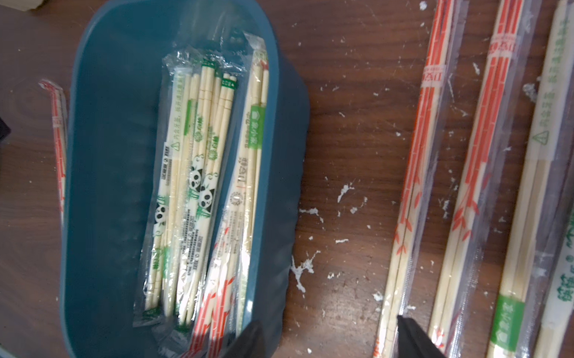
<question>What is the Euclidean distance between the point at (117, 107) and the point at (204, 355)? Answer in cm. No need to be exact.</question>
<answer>It's about 20cm.</answer>
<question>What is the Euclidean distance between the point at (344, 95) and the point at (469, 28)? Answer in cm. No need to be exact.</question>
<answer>It's about 9cm.</answer>
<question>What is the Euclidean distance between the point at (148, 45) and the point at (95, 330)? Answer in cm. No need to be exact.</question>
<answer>It's about 21cm.</answer>
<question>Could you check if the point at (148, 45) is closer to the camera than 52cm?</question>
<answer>Yes</answer>
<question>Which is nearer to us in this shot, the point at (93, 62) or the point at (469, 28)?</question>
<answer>The point at (469, 28) is closer.</answer>
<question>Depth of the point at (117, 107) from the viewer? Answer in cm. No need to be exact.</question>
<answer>Roughly 22cm from the viewpoint.</answer>
